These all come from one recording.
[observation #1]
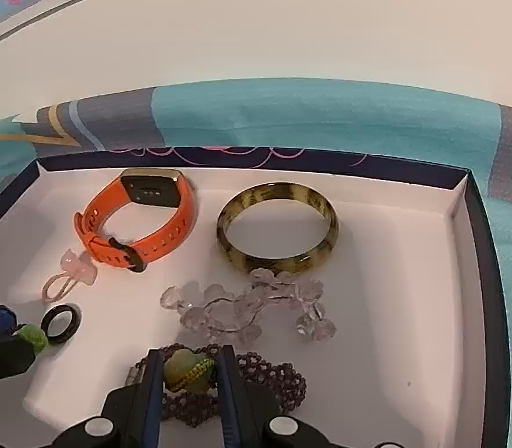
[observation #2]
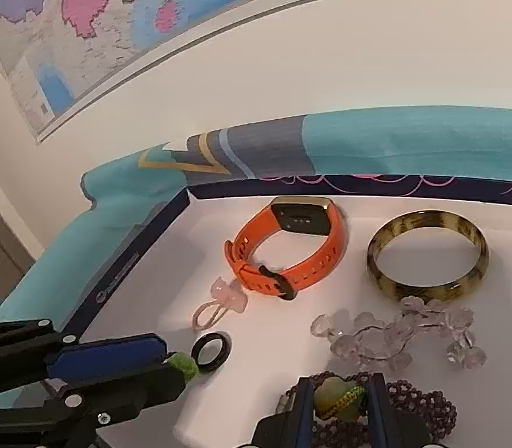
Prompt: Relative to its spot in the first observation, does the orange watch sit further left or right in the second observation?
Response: right

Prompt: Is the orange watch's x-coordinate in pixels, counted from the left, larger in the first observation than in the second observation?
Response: no

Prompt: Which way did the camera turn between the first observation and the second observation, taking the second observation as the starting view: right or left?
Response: right

